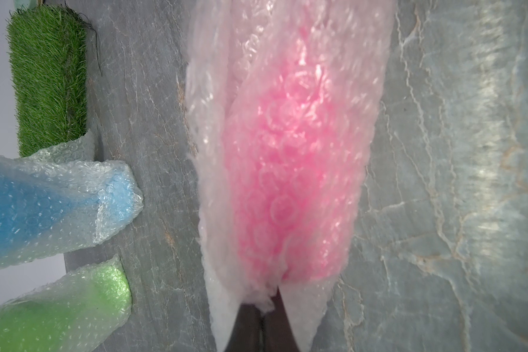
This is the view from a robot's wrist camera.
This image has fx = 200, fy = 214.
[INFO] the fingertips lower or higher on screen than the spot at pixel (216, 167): lower
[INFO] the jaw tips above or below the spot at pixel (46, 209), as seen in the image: below
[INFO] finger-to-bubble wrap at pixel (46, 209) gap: 25 cm
